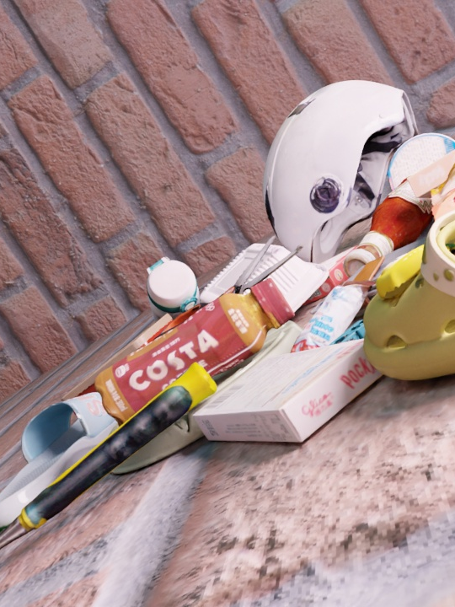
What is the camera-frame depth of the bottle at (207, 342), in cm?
65.6
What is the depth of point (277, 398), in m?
0.53
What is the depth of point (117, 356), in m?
0.92
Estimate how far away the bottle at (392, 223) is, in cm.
86.0
